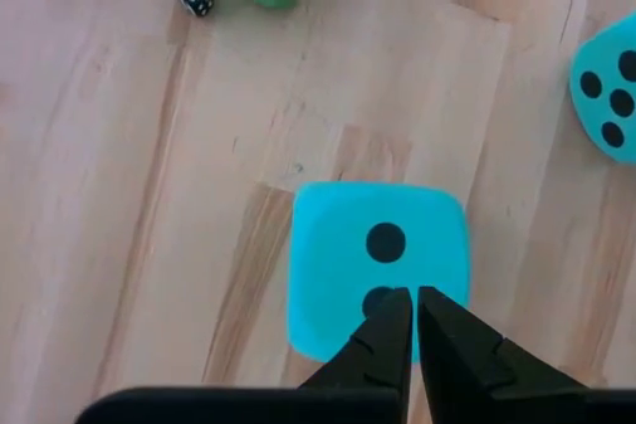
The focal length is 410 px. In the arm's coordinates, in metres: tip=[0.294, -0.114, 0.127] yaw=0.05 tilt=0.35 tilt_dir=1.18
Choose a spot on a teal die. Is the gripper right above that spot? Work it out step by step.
Teal die: pixel (378, 237)
Spot straight below the gripper: (380, 270)
Error right in the image ≈ 0.000 m
Error up in the image ≈ 0.013 m
Image right, in the arm's axes = (cos(yaw), sin(yaw)) = (cos(0.05), sin(0.05)) = (0.999, 0.050)
Image up, in the arm's axes = (-sin(yaw), cos(yaw)) = (-0.050, 0.999)
Move = error right × image right + error up × image up = 0.000 × (0.999, 0.050) + 0.013 × (-0.050, 0.999) = (-0.001, 0.013) m
Goal = tip + move = (0.294, -0.114) + (-0.001, 0.013) = (0.293, -0.101) m
Length of the move = √((-0.001)² + 0.013²) = 0.013 m
Lined up (within 0.02 m)? 0.013 < 0.02, so yes
